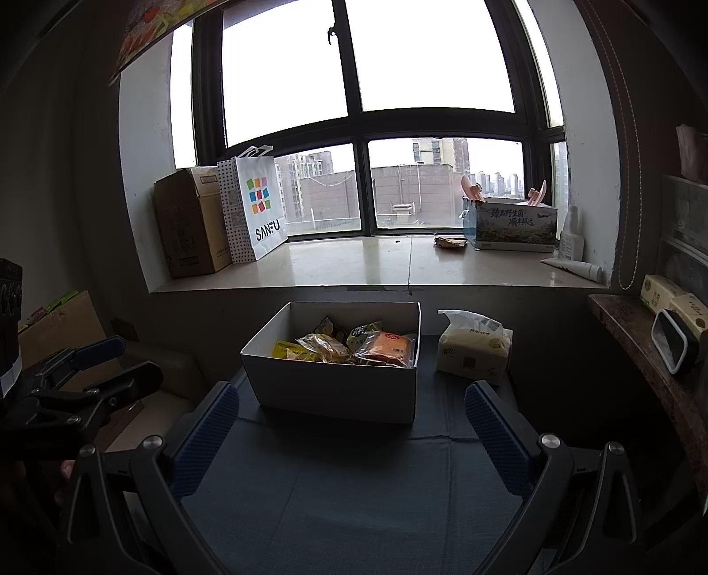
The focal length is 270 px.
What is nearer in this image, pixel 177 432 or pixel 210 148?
pixel 177 432

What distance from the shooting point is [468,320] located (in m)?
0.474

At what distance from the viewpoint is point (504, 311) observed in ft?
1.822

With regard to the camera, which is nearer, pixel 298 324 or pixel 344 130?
pixel 298 324

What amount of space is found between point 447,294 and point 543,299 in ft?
0.793

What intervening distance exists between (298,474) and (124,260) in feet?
3.357

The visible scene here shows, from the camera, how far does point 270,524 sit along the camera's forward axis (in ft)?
0.850

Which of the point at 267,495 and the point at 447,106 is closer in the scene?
the point at 267,495

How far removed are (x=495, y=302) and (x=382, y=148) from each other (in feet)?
2.572

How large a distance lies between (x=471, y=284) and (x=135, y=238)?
107.7 cm

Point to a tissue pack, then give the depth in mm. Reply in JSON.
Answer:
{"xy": [473, 354], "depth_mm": 449}

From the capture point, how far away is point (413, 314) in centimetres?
53.7

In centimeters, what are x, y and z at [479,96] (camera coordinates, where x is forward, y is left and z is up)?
(74.8, -52.1, 83.8)

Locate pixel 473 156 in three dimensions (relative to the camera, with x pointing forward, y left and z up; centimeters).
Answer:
(89.8, -50.2, 60.4)

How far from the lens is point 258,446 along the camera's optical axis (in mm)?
386

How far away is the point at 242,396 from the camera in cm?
49.9

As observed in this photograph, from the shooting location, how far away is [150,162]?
0.729 metres

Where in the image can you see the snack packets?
[354,347]

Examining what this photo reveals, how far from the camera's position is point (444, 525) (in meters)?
0.238
